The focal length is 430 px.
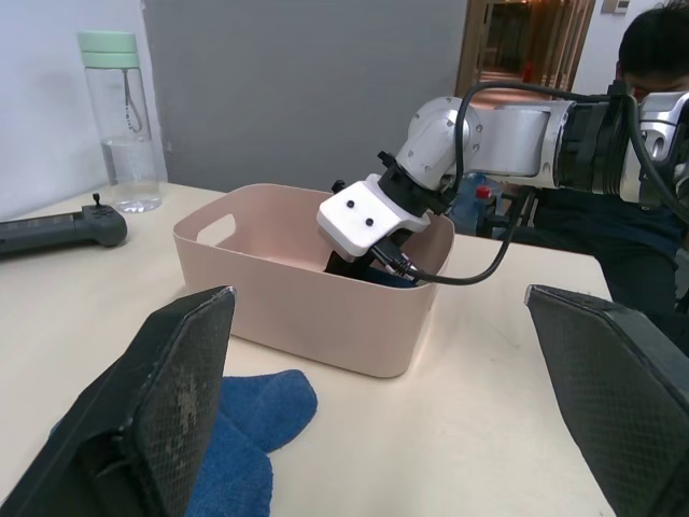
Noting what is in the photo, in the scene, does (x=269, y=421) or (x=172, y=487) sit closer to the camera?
(x=172, y=487)

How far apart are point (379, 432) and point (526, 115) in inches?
9.61

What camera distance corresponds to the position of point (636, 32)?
39.52 inches

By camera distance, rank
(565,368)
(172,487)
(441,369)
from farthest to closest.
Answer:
(441,369), (565,368), (172,487)

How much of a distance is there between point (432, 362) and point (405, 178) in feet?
0.527

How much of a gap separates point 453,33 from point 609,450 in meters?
0.694

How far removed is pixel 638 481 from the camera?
0.065 m

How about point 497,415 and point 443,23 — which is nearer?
point 497,415

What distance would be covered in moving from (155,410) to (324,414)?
276mm

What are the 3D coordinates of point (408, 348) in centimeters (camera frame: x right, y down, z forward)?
(5.2, 7.3, 34.6)

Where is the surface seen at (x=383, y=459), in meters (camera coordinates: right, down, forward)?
(0.027, 0.135, 0.286)

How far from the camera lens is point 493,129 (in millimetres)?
307

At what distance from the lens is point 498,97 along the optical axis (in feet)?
1.056

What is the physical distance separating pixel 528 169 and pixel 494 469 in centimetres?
20.4

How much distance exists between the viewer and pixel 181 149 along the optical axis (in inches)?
34.44

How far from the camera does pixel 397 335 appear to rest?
0.328 m

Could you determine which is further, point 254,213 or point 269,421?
point 254,213

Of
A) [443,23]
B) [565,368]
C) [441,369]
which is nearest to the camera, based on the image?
[565,368]

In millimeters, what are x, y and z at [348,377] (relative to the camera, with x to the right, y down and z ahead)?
(4, 99, 353)

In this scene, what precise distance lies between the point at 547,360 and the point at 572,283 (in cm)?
46.7

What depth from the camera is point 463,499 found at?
0.261 meters

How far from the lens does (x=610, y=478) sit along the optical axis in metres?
0.071

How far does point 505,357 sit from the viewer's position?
15.02 inches
